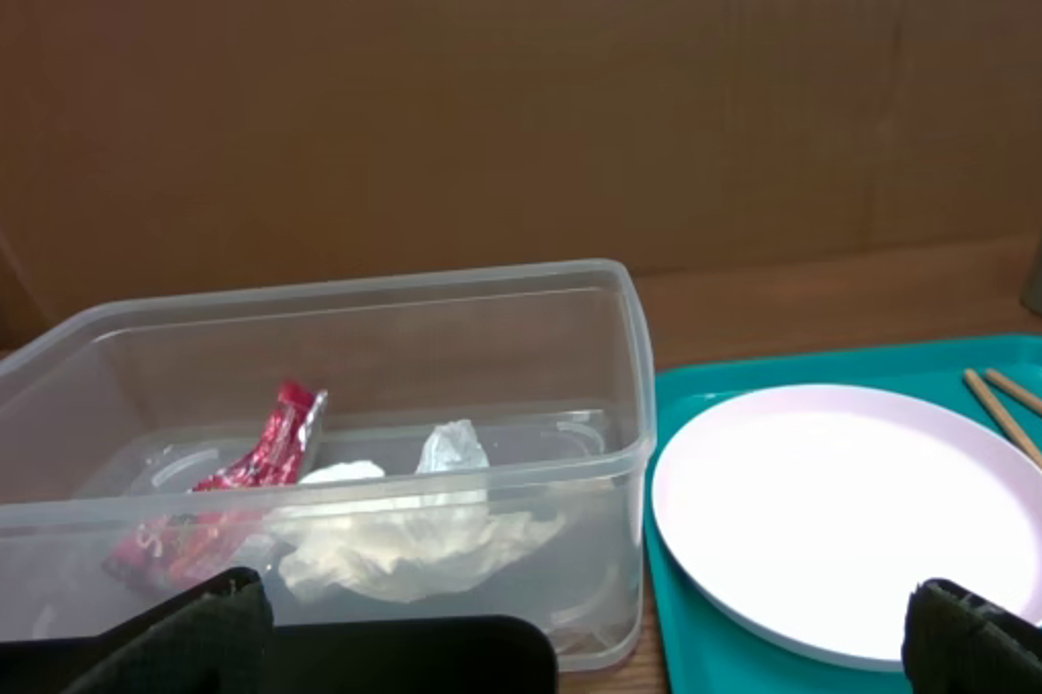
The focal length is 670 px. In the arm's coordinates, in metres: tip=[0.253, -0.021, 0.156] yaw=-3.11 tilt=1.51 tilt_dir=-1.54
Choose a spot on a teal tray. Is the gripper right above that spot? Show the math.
Teal tray: pixel (750, 688)
Where the gripper would land: below the picture
Offset right in the picture ≈ 0.053 m
Offset up in the picture ≈ 0.097 m
Picture right, in the arm's axes = (cos(yaw), sin(yaw)) = (cos(-3.11), sin(-3.11)) = (-1.000, -0.032)
Picture up, in the arm's axes = (-sin(yaw), cos(yaw)) = (0.032, -1.000)
Move = offset right × picture right + offset up × picture up = 0.053 × (-1.000, -0.032) + 0.097 × (0.032, -1.000) = (-0.050, -0.099) m
Goal = tip + move = (0.253, -0.021) + (-0.050, -0.099) = (0.203, -0.120) m
Distance to move = √((-0.050)² + (-0.099)²) = 0.111 m
Lined up (within 0.02 m)? 0.111 ≥ 0.02, so no
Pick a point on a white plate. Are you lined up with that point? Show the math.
White plate: pixel (842, 494)
Where the gripper would land: below the picture
Offset right in the picture ≈ 0.119 m
Offset up in the picture ≈ 0.198 m
Picture right, in the arm's axes = (cos(yaw), sin(yaw)) = (cos(-3.11), sin(-3.11)) = (-1.000, -0.032)
Picture up, in the arm's axes = (-sin(yaw), cos(yaw)) = (0.032, -1.000)
Move = offset right × picture right + offset up × picture up = 0.119 × (-1.000, -0.032) + 0.198 × (0.032, -1.000) = (-0.113, -0.202) m
Goal = tip + move = (0.253, -0.021) + (-0.113, -0.202) = (0.140, -0.223) m
Distance to move = √((-0.113)² + (-0.202)²) = 0.231 m
Lined up (within 0.02 m)? 0.231 ≥ 0.02, so no
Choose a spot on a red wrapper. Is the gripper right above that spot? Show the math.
Red wrapper: pixel (177, 551)
Where the gripper would land: below the picture
Offset right in the picture ≈ -0.153 m
Offset up in the picture ≈ 0.107 m
Picture right, in the arm's axes = (cos(yaw), sin(yaw)) = (cos(-3.11), sin(-3.11)) = (-1.000, -0.032)
Picture up, in the arm's axes = (-sin(yaw), cos(yaw)) = (0.032, -1.000)
Move = offset right × picture right + offset up × picture up = -0.153 × (-1.000, -0.032) + 0.107 × (0.032, -1.000) = (0.156, -0.102) m
Goal = tip + move = (0.253, -0.021) + (0.156, -0.102) = (0.409, -0.123) m
Distance to move = √(0.156² + (-0.102)²) = 0.186 m
Lined up (within 0.02 m)? 0.186 ≥ 0.02, so no
